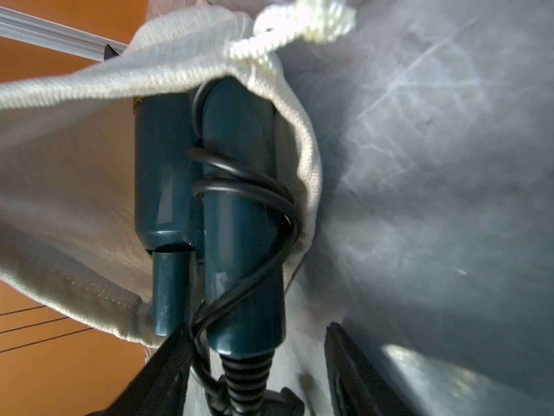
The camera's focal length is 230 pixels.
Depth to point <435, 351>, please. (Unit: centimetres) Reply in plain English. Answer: Seen from the camera, point <435, 351> lies at a depth of 7.6 centimetres.
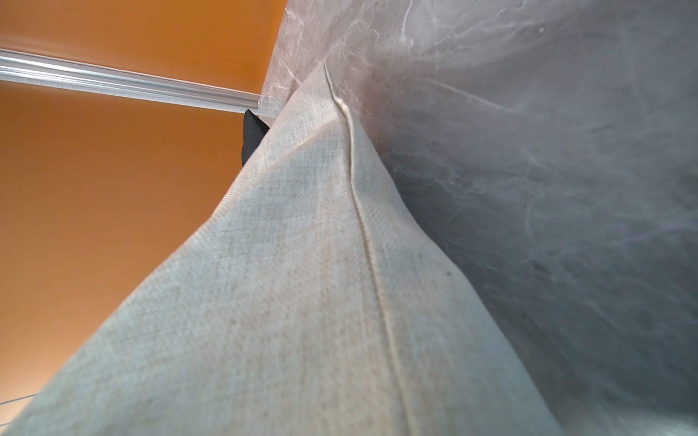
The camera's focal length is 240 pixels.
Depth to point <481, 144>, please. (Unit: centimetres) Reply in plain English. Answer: Seen from the camera, point <481, 144> lies at a depth of 13.1 centimetres.
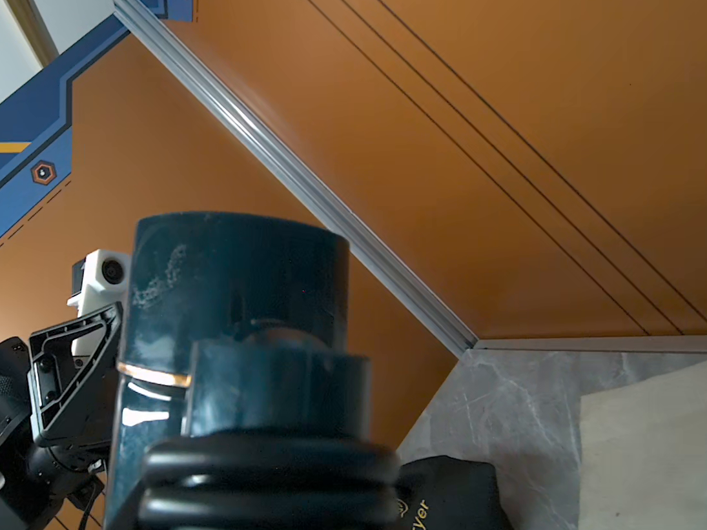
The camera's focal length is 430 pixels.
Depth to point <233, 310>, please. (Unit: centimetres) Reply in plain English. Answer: Seen from the camera, point <233, 310> lies at a depth of 7.6 centimetres.
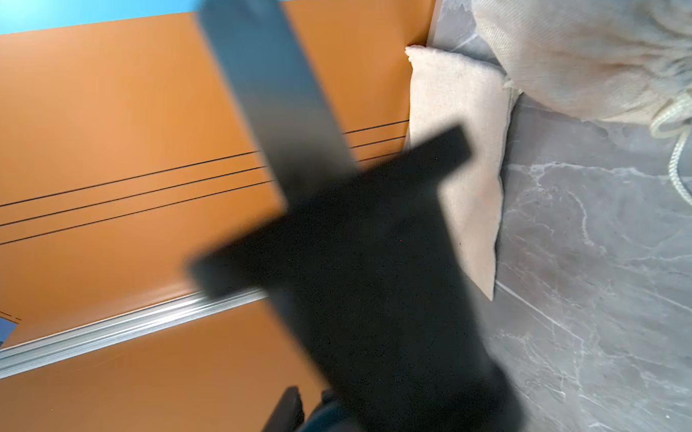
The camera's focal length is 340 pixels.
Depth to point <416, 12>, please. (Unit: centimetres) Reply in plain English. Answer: Seen from the camera, point <416, 12> lies at a depth of 41.1 centimetres.
